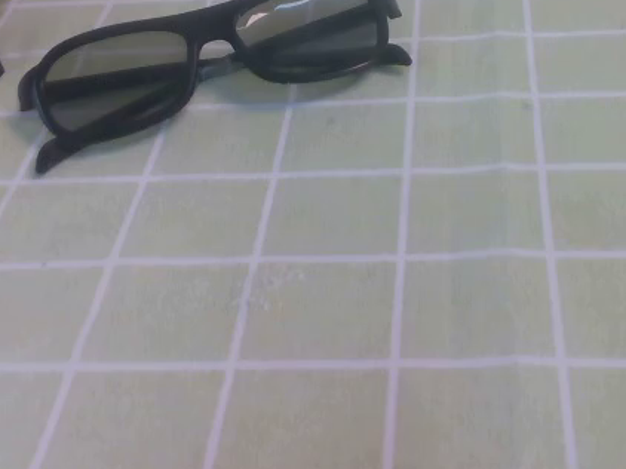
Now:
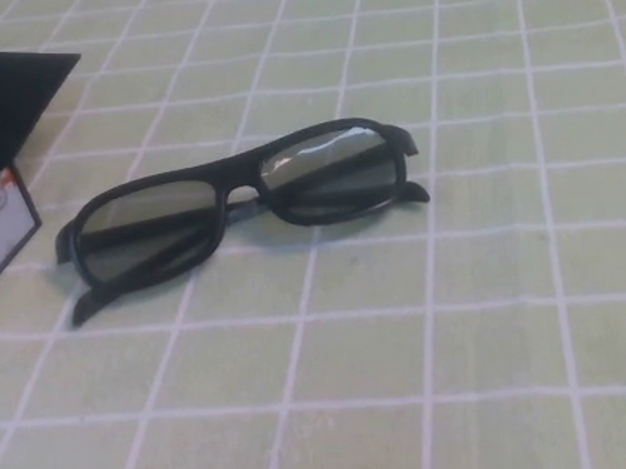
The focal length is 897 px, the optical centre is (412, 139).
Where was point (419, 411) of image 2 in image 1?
[391, 270]
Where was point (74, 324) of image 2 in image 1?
[38, 172]
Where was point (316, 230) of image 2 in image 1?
[293, 89]
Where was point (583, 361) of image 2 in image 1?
[561, 226]
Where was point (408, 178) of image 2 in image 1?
[390, 41]
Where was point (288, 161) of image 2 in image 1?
[265, 15]
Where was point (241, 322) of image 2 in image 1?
[211, 177]
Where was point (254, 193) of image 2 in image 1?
[229, 49]
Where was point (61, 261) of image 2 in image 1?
[24, 109]
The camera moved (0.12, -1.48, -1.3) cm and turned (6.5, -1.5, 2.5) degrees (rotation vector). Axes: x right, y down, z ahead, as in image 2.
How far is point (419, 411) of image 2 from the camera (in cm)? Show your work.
Same point in image 1: (391, 270)
Lens distortion: small
With the camera's turn undone = (391, 270) rotated by (-6.5, 1.5, -2.5) degrees = (422, 376)
Shift in y = 376 - 411 = -35 px
Pixels from centre = 376 - 139 = 237 px
Depth = (focal length * move down - pixels from centre * move ahead) / shift = (897 * (-1.48) - 237 * (-1.3)) / (-35) = (-1327.56 - (-308.1)) / (-35) = -1019.46 / (-35) = 29.1 cm
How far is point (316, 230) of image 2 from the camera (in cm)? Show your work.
Same point in image 1: (293, 89)
Lens distortion: small
With the camera's turn undone = (293, 89) rotated by (-6.5, 1.5, -2.5) degrees = (317, 196)
Shift in y = 196 - 230 = -34 px
Pixels from centre = 196 - 139 = 57 px
Depth = (focal length * move down - pixels from centre * move ahead) / shift = (897 * (-1.48) - 57 * (-1.3)) / (-34) = (-1327.56 - (-74.1)) / (-34) = -1253.46 / (-34) = 36.9 cm
